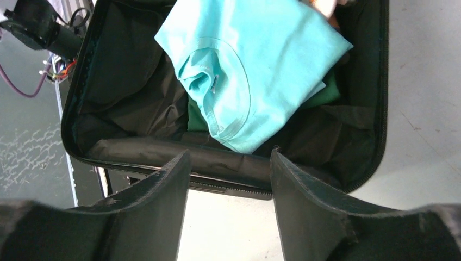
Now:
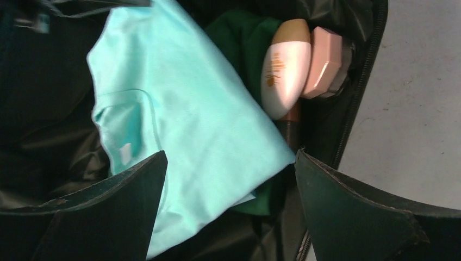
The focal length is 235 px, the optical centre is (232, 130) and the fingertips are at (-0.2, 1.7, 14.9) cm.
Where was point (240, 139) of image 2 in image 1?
[307, 40]
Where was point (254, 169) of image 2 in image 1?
[324, 57]
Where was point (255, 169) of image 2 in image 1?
[325, 56]
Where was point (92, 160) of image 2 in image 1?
[170, 113]
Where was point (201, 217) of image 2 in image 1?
[287, 107]
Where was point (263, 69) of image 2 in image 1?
out of view
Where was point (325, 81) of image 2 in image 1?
out of view
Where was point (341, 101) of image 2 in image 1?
out of view
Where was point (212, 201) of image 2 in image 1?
[294, 93]
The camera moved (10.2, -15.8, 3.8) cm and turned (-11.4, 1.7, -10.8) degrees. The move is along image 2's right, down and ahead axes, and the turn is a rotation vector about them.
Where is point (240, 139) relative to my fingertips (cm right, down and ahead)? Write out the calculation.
Same point in image 1: (307, 40)
Lens distortion: small
Corrected for the turn = (307, 40) rotated by (11.4, -1.7, 10.8) degrees = (328, 0)
Parallax in y = 0 - 139 = -139 px
Pixels from centre = 0 - 130 = -130 px
Depth = (focal length · move down - pixels from centre · move ahead) / parallax = (235 · (-15.8) - (-130) · 3.8) / (-139) = (-3713 - (-494)) / (-139) = -3219 / (-139) = 23.2 cm
Right of the camera = (x - centre x) · depth / focal length = (240 - 232) · 23.2 / 235 = 0.8 cm
Down from the camera = (y - centre y) · depth / focal length = (139 - 130) · 23.2 / 235 = 0.9 cm
Offset = (right, down, depth) - fingertips = (0.8, 0.9, 23.2) - (-0.2, 1.7, 14.9) = (1.0, -0.8, 8.3) cm
Between the fingers? no
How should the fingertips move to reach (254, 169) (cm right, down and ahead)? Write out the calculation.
Same point in image 1: (324, 57)
Lens distortion: small
Corrected for the turn = (324, 57) rotated by (11.4, -1.7, 10.8) degrees = (340, 23)
Parallax in y = 23 - 169 = -146 px
Pixels from centre = 23 - 130 = -107 px
Depth = (focal length · move down - pixels from centre · move ahead) / parallax = (235 · (-15.8) - (-107) · 3.8) / (-146) = (-3713 - (-406.6)) / (-146) = -3306.4 / (-146) = 22.6 cm
Right of the camera = (x - centre x) · depth / focal length = (254 - 232) · 22.6 / 235 = 2.1 cm
Down from the camera = (y - centre y) · depth / focal length = (169 - 130) · 22.6 / 235 = 3.8 cm
Offset = (right, down, depth) - fingertips = (2.1, 3.8, 22.6) - (-0.2, 1.7, 14.9) = (2.3, 2.1, 7.7) cm
Between the fingers? no
